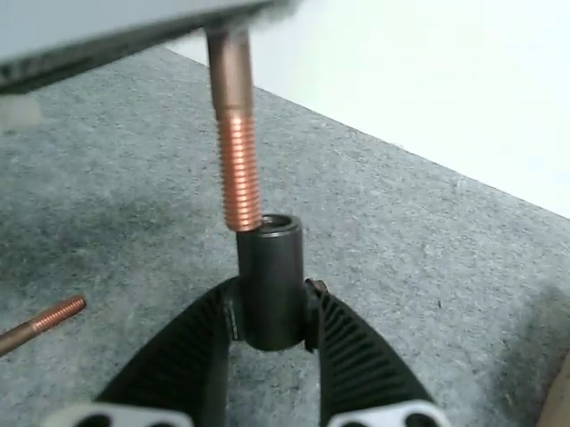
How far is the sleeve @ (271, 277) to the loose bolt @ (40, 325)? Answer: 17.7 cm
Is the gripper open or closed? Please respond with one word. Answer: Closed
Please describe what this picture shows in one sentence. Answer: A black gripper holds a dark cylindrical sleeve beside the lower end of a hanging copper-coloured threaded rod, above a speckled grey surface on which another threaded rod lies.
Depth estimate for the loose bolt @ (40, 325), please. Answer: 22.1 cm
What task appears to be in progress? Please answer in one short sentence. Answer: The gripper appears to be fitting a black sleeve onto the end of a hanging threaded rod.
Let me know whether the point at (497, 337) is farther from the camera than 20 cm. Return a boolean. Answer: true
